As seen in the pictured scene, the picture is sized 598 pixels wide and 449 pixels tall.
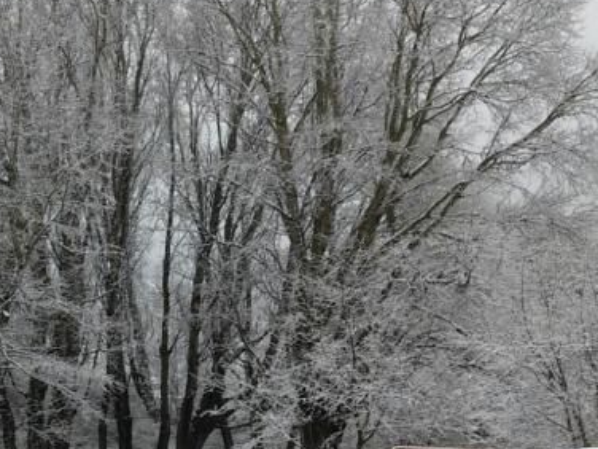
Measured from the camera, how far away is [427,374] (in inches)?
777

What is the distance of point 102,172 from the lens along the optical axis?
23.6m

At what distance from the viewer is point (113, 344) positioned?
2340 centimetres

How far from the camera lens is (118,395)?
23.9 m

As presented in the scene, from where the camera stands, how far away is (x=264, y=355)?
21627mm

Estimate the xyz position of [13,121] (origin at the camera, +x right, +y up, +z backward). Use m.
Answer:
(-6.76, 2.43, -22.17)

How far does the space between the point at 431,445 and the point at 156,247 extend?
29.9 feet

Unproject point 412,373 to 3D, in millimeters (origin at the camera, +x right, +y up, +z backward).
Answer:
(2304, -3062, -19893)

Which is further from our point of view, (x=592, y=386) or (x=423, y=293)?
(x=423, y=293)

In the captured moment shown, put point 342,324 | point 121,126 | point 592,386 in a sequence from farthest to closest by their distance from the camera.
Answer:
point 121,126 → point 342,324 → point 592,386

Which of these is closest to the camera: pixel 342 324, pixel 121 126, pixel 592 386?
pixel 592 386

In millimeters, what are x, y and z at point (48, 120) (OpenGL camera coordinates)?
(-5897, 2452, -22093)

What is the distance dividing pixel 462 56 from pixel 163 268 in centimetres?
932

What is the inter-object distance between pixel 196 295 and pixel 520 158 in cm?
900

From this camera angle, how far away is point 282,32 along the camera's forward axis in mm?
22188

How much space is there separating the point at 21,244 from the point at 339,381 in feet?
26.1

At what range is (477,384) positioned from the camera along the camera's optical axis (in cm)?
1885

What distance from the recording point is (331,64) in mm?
22261

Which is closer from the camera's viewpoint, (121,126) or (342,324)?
(342,324)

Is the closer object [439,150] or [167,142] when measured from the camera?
[439,150]

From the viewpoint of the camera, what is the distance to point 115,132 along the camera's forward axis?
23006 millimetres

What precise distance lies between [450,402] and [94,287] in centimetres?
895

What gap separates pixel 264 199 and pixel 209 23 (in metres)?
4.86
